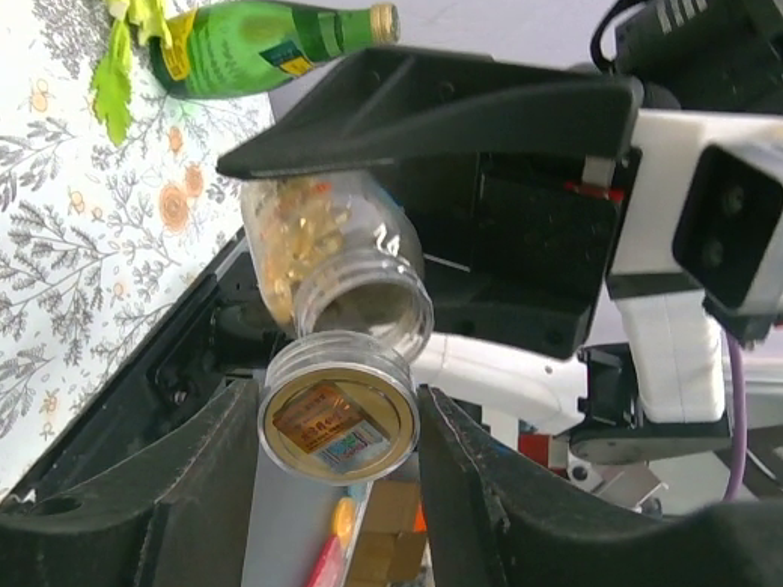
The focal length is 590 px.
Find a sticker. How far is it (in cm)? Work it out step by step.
Position in the image: (283, 56)
Edge pixels: (276, 47), (300, 75)
Size in pixels = sqrt((300 - 276)^2 + (75 - 47)^2) = 37 px
Actual size ≈ 2.6 cm
Distance = focal length * actual size / size in pixels = 590 * 2.6 / 37 = 41.5 cm
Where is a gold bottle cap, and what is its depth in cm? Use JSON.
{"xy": [383, 15], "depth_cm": 40.9}
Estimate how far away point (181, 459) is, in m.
0.093
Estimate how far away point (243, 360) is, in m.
0.516
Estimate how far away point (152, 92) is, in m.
0.454
